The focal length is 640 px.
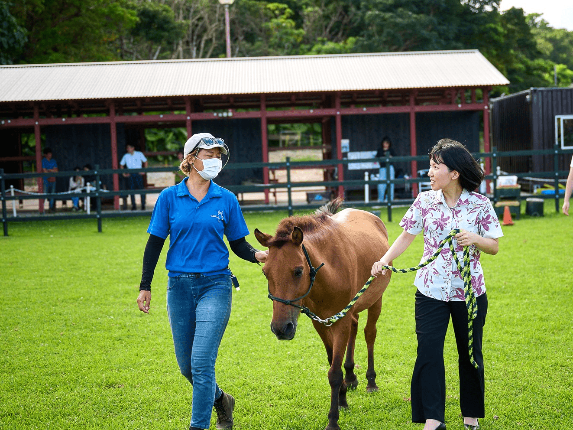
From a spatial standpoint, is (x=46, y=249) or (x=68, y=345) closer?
(x=68, y=345)

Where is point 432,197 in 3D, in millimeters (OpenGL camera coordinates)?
(901, 106, -3872)

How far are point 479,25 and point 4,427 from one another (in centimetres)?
3524

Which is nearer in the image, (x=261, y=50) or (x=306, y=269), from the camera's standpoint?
(x=306, y=269)

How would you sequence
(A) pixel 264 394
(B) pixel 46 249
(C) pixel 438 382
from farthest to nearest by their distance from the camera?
(B) pixel 46 249 → (A) pixel 264 394 → (C) pixel 438 382

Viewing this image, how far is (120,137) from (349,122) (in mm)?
7694

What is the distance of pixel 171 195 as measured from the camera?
4137 millimetres

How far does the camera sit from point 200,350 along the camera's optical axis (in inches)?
153

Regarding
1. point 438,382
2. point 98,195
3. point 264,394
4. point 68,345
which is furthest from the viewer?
point 98,195

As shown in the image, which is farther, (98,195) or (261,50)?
(261,50)

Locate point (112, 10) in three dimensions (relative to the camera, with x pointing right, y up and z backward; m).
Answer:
(-7.81, 9.25, -30.29)

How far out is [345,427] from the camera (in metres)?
4.22

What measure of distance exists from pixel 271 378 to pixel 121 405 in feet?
3.88

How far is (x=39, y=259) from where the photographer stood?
11.5 m

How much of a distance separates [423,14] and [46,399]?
34107mm

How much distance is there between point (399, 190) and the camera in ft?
65.2

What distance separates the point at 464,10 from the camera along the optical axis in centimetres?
3610

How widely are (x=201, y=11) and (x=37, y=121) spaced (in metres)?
21.6

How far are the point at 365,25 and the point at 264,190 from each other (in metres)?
25.1

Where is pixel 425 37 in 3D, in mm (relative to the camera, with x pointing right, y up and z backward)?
(7547, 9571, -34343)

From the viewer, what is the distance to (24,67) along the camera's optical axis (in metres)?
22.6

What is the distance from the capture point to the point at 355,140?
2175 cm

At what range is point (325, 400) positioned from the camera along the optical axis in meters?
4.75
